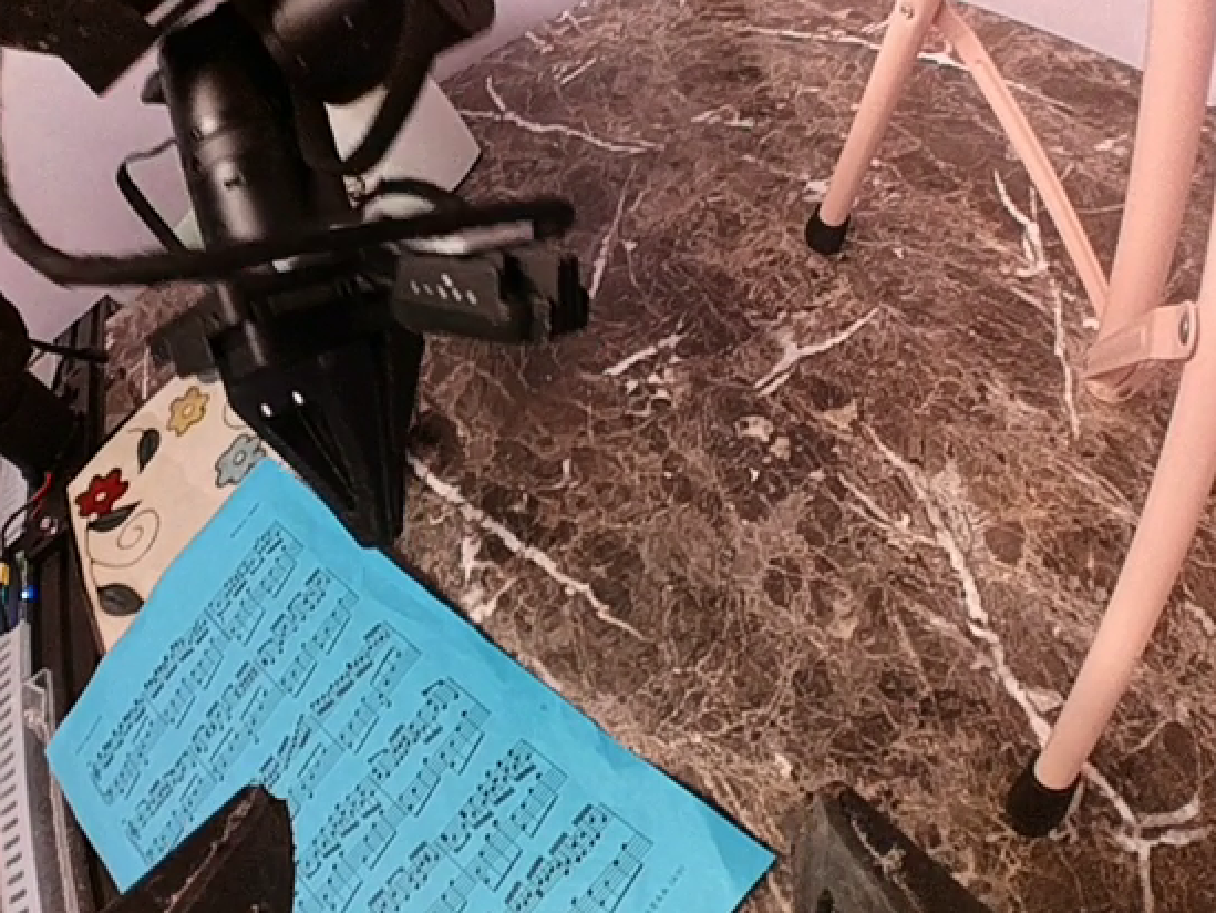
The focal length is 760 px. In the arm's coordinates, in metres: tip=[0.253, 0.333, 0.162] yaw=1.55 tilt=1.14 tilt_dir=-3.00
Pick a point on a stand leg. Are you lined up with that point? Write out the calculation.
Stand leg: at (1044, 785)
Going straight down, the gripper lands at: (707, 893)
Offset right in the image ≈ 0.104 m
Offset up in the image ≈ 0.010 m
Image right, in the arm's axes = (cos(yaw), sin(yaw)) = (cos(1.55), sin(1.55)) = (0.021, 1.000)
Image up, in the arm's axes = (-sin(yaw), cos(yaw)) = (-1.000, 0.021)
Move = offset right · image right + offset up · image up = 0.104 · (0.021, 1.000) + 0.010 · (-1.000, 0.021) = (-0.008, 0.104) m
New position = tip + move = (0.253, 0.333) + (-0.008, 0.104) = (0.245, 0.437) m
Length of the move = √((-0.008)² + 0.104²) = 0.104 m
Lined up (within 0.02 m)? 0.104 ≥ 0.02, so no
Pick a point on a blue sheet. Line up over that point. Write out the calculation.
Blue sheet: at (479, 832)
Going straight down, the gripper lands at: (707, 893)
Offset right in the image ≈ -0.080 m
Offset up in the image ≈ 0.026 m
Image right, in the arm's axes = (cos(yaw), sin(yaw)) = (cos(1.55), sin(1.55)) = (0.021, 1.000)
Image up, in the arm's axes = (-sin(yaw), cos(yaw)) = (-1.000, 0.021)
Move = offset right · image right + offset up · image up = -0.080 · (0.021, 1.000) + 0.026 · (-1.000, 0.021) = (-0.028, -0.079) m
New position = tip + move = (0.253, 0.333) + (-0.028, -0.079) = (0.225, 0.254) m
Length of the move = √((-0.028)² + (-0.079)²) = 0.084 m
Lined up to begin with (within 0.02 m)? 0.084 ≥ 0.02, so no
